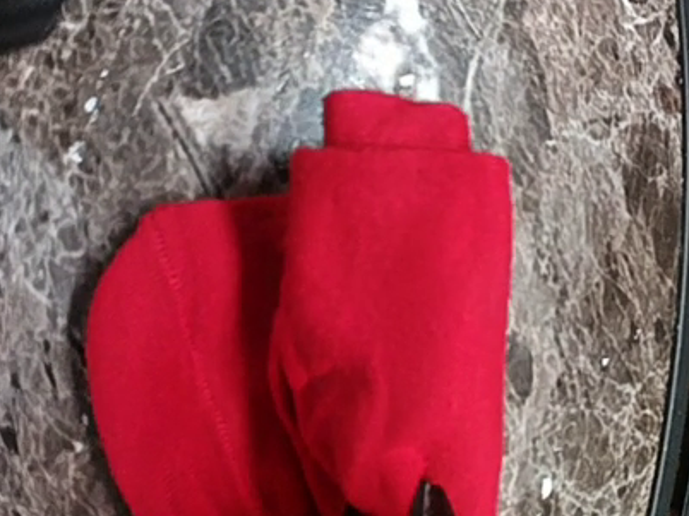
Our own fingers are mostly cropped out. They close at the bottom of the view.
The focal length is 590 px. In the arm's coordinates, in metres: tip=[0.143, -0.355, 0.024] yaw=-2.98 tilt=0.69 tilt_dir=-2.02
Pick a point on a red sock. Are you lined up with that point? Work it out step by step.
Red sock: pixel (203, 458)
Going straight down, the gripper lands at: (363, 481)
Gap right in the picture ≈ -0.031 m
Gap up in the picture ≈ 0.010 m
Picture right, in the arm's axes = (cos(yaw), sin(yaw)) = (cos(-2.98), sin(-2.98)) = (-0.987, -0.161)
Picture up, in the arm's axes = (-sin(yaw), cos(yaw)) = (0.161, -0.987)
Move = gap right × picture right + gap up × picture up = -0.031 × (-0.987, -0.161) + 0.010 × (0.161, -0.987) = (0.032, -0.005) m
Target = tip + move = (0.143, -0.355) + (0.032, -0.005) = (0.175, -0.360) m
Distance to move = √(0.032² + (-0.005)²) = 0.032 m
Lined up (within 0.02 m)? 0.032 ≥ 0.02, so no
